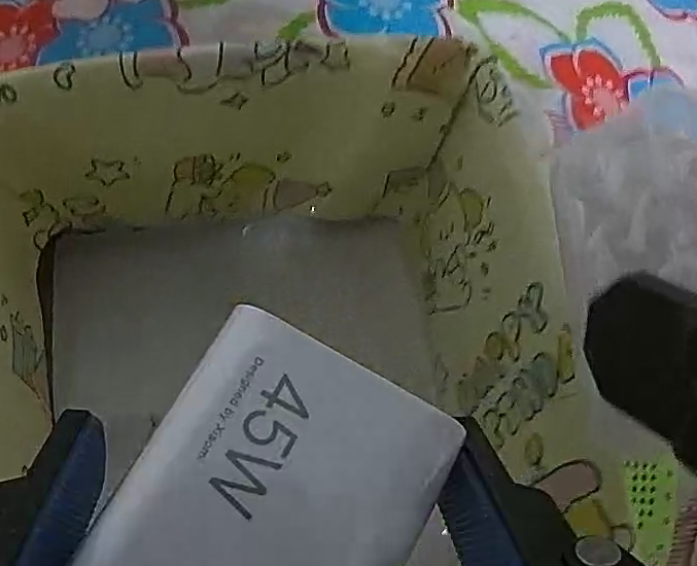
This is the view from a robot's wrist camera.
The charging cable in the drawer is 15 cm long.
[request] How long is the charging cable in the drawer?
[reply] 15 cm
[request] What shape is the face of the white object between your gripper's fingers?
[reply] It is rectangular with rounded corners.
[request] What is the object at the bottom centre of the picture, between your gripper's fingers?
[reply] It is a white Xiaomi power device marked 45W, such as a charger or power bank.
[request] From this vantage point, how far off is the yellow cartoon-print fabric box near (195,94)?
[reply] ~15.8 cm
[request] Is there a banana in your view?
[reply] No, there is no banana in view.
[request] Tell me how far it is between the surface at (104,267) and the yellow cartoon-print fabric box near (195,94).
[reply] ~8.8 cm
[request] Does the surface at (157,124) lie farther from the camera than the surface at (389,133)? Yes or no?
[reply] no
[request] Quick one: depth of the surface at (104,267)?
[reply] ~21.7 cm
